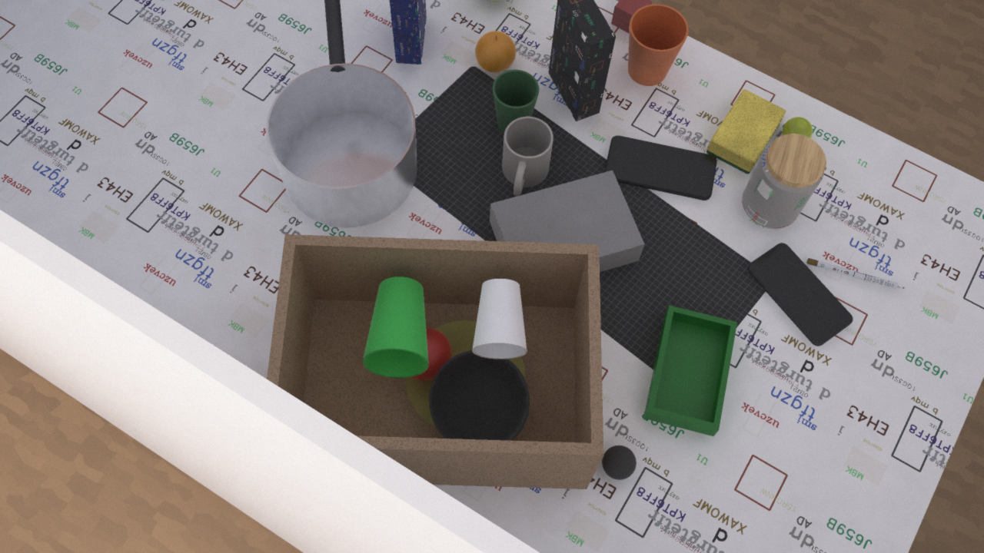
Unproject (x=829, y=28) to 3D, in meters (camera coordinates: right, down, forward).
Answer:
(0.900, -0.664, 2.616)

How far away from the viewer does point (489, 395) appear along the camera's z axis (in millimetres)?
1250

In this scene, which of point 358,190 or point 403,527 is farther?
point 358,190

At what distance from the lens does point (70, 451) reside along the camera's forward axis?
6.871 feet

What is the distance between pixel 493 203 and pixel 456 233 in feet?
0.25

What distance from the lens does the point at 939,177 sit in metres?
1.44

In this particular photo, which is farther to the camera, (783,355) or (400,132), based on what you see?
(400,132)

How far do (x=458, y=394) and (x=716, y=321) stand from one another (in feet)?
1.17

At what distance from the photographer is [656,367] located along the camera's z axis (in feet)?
4.18

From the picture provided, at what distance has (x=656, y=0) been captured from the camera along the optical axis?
8.667 feet

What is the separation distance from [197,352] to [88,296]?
0.316 feet

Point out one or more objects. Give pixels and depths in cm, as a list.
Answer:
- ball (798, 127): 142.0 cm
- phone (800, 294): 134.5 cm

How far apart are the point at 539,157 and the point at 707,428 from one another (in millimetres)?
426

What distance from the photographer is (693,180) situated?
1416 mm

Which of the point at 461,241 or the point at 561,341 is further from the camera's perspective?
the point at 561,341

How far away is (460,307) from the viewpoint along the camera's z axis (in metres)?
1.33

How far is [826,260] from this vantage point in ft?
4.52

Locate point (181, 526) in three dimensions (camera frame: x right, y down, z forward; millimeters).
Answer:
(-644, 519, 2034)
